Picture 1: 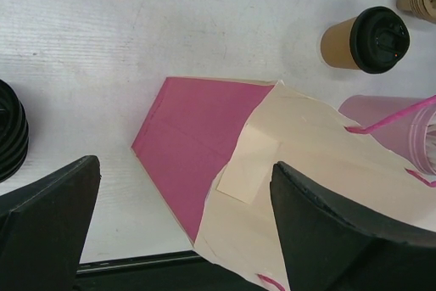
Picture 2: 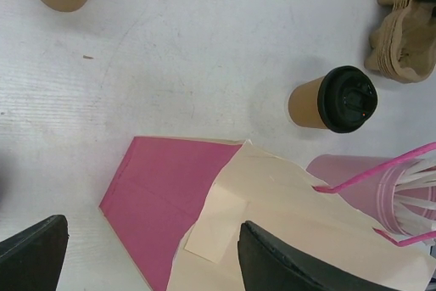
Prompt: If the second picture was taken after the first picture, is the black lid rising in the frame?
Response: No

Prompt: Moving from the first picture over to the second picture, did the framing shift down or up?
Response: Up

